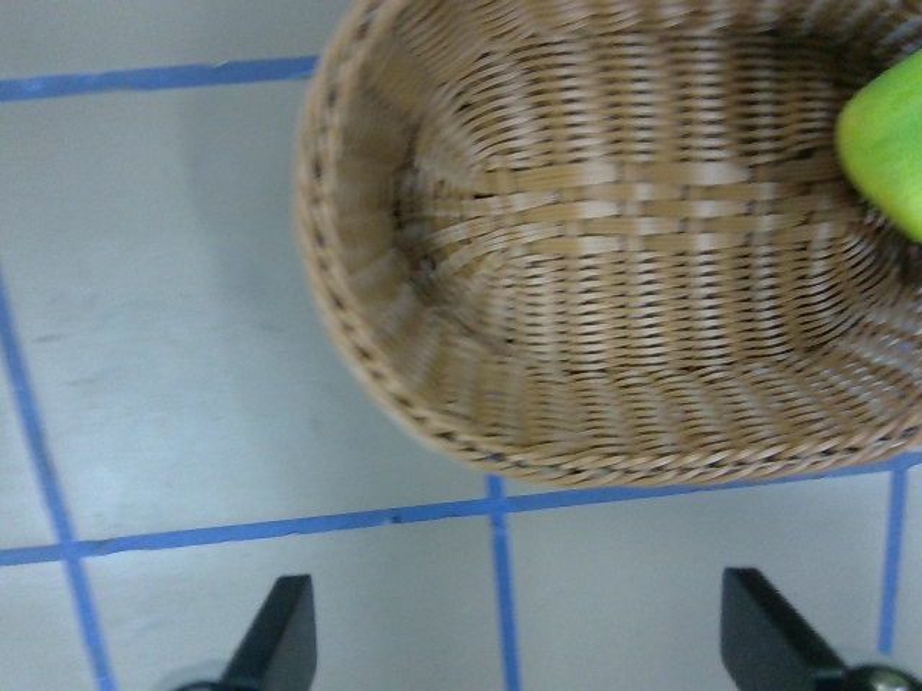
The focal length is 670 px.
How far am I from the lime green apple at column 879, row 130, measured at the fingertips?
25.3 cm.
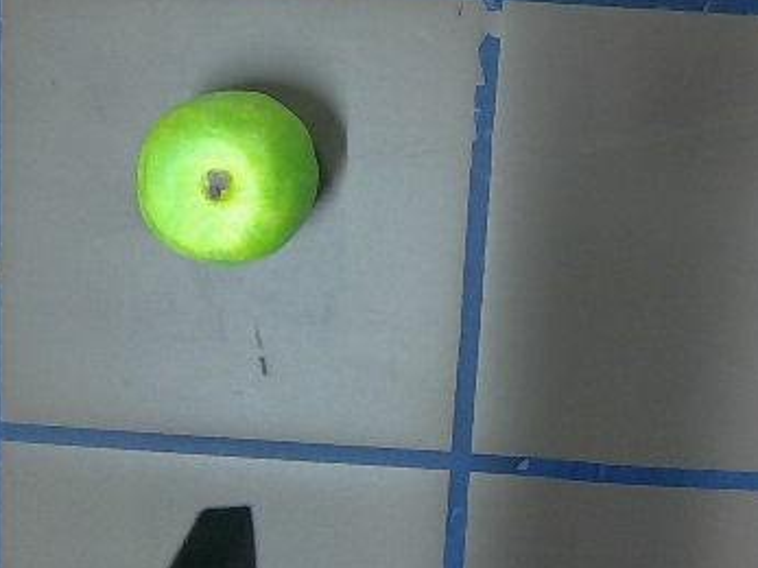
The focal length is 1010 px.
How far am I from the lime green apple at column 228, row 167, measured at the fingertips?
29.4 cm.
